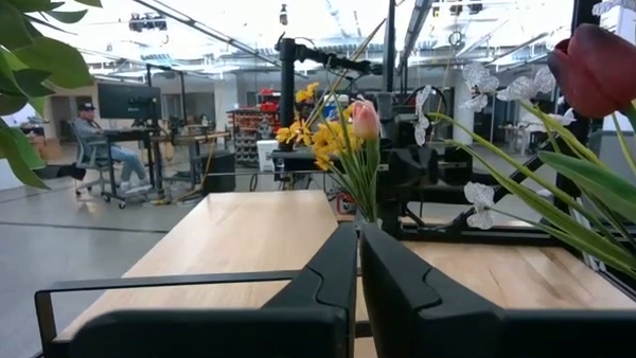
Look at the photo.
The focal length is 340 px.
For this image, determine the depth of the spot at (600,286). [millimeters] About 555 mm
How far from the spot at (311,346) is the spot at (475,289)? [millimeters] About 600 mm
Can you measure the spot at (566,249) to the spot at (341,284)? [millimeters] About 833 mm
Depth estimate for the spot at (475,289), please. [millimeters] About 551 mm
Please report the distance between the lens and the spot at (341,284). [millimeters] About 66 mm
